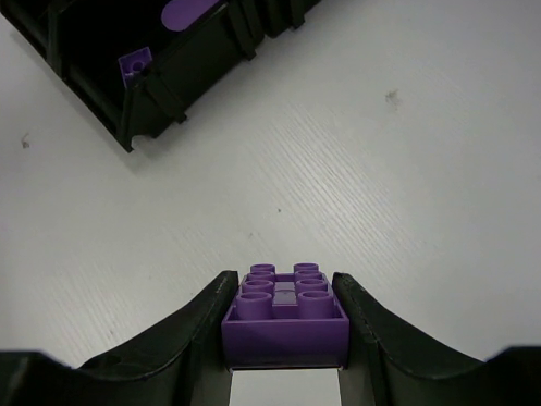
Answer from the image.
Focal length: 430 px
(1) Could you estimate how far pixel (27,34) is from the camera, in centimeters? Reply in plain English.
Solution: In this image, the depth of pixel (27,34) is roughly 43.5 cm.
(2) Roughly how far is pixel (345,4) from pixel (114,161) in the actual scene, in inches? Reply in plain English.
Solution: A string stretched from pixel (345,4) to pixel (114,161) would measure 10.7 in.
